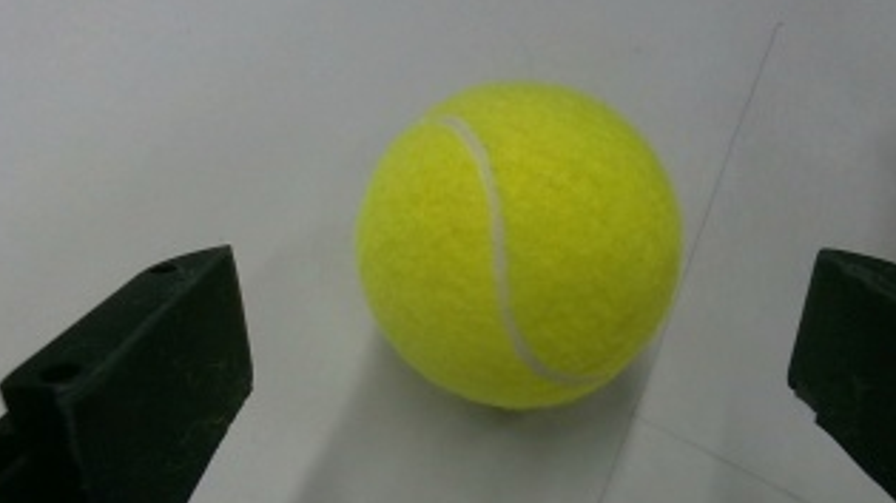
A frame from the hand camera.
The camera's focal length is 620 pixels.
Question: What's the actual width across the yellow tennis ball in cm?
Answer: About 6.1 centimeters across.

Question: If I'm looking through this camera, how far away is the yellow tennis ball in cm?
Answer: Looks like 10.1 centimeters.

